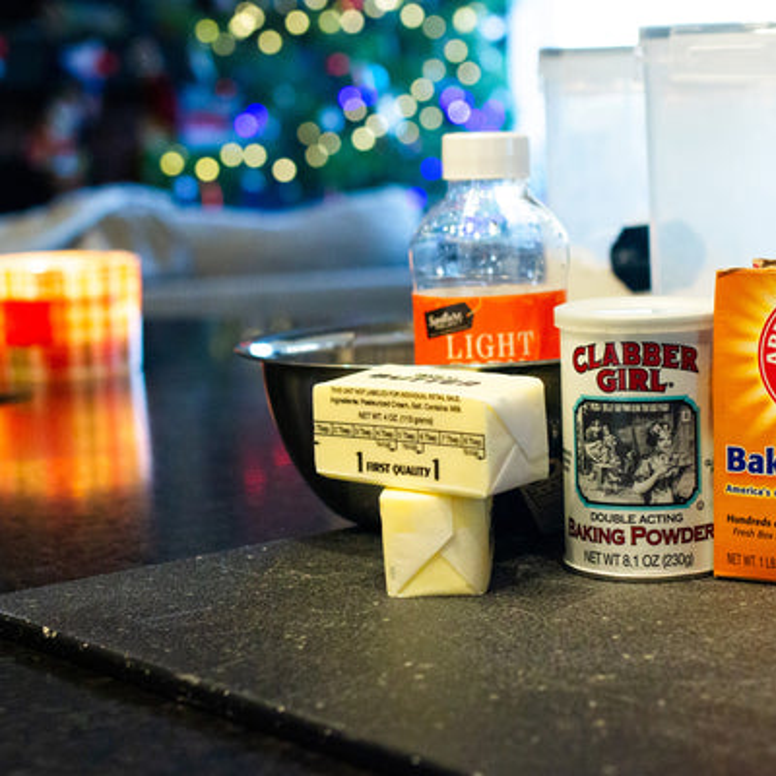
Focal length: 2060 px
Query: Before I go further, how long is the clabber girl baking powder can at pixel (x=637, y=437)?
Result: Approximately 10.2 cm
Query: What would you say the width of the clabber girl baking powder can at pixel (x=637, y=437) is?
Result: Approximately 5.4 cm
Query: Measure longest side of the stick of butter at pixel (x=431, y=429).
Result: Approximately 8.4 cm
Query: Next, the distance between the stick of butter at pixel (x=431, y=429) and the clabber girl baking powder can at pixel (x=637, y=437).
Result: Approximately 7.5 cm
